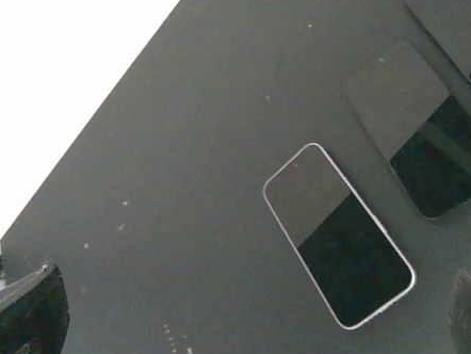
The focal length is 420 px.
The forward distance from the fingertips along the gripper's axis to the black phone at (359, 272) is 0.177 m.
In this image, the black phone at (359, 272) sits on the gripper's right.
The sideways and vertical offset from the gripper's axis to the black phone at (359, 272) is 0.076 m to the right and 0.151 m down.
